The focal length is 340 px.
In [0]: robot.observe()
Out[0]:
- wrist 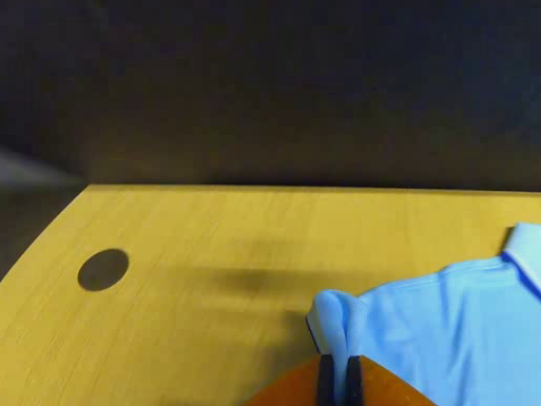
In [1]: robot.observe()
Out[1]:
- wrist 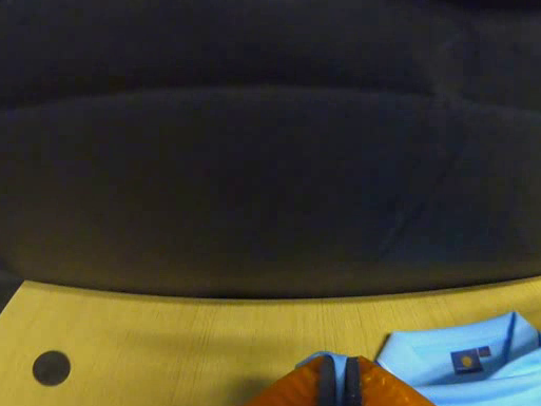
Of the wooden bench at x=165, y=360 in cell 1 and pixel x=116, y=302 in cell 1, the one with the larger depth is pixel x=116, y=302 in cell 1.
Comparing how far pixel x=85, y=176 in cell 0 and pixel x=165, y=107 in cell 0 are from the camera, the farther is pixel x=85, y=176 in cell 0.
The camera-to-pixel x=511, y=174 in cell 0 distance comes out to 0.235m.
